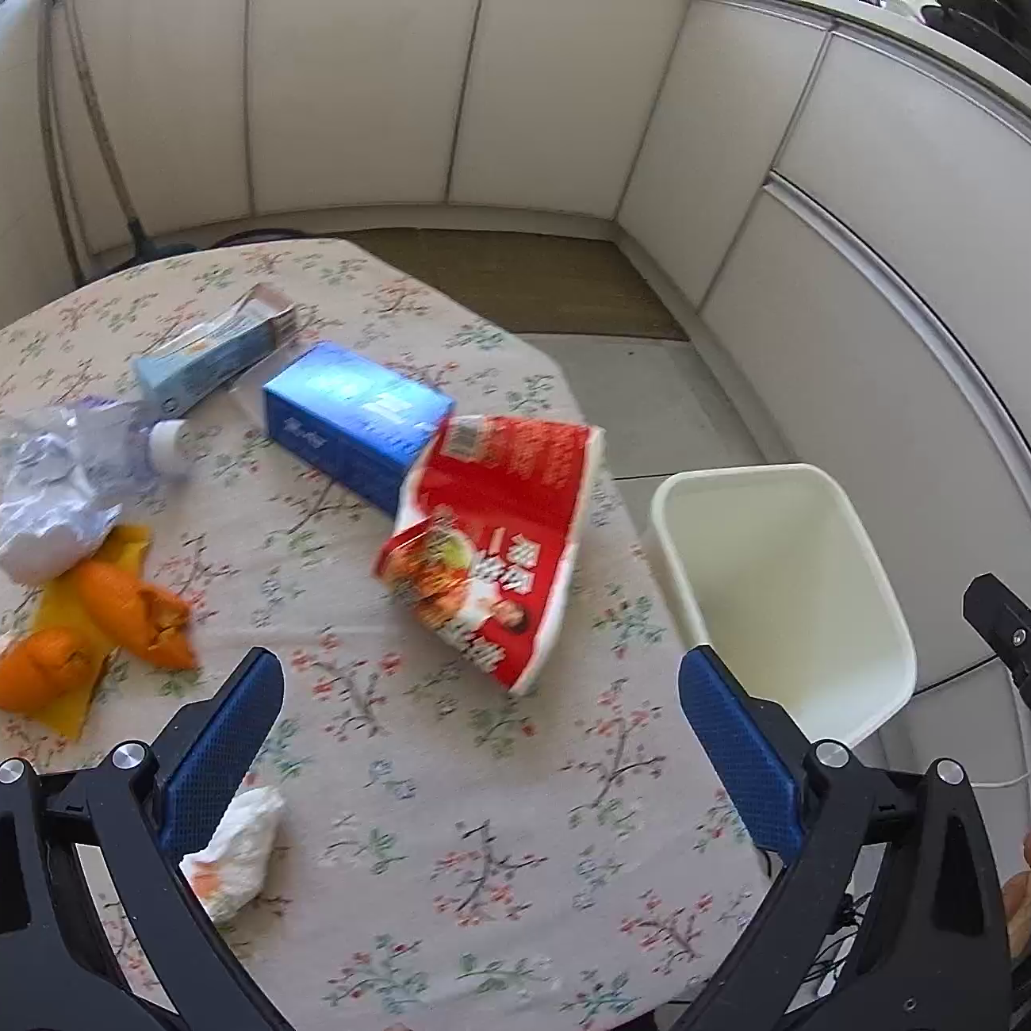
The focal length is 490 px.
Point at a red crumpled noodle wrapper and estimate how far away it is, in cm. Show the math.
Position in the image: (500, 548)
Edges: (395, 522), (573, 564)
Size in the image = sqrt((573 - 395)^2 + (564 - 522)^2) = 183 px
Actual size ≈ 9.0 cm
Distance = focal length * actual size / size in the image = 490 * 9.0 / 183 = 24.1 cm
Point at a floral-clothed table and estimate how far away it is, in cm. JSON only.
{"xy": [405, 794], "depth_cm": 19.9}
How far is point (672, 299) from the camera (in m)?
0.90
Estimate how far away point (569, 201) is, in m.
0.92
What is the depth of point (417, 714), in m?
0.22
